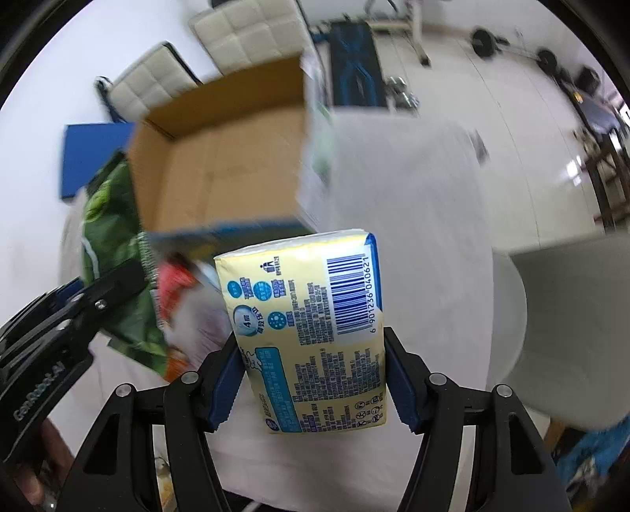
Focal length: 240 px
1. How much distance separates the camera from the spot at (275,264)?
87 mm.
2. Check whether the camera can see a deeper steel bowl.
No.
3. How far does the spot at (301,365) sit from the spot at (259,147)?
338 mm.
4. Find the yellow tissue pack. Give the pixel, then the depth in mm.
(310,327), 90 mm
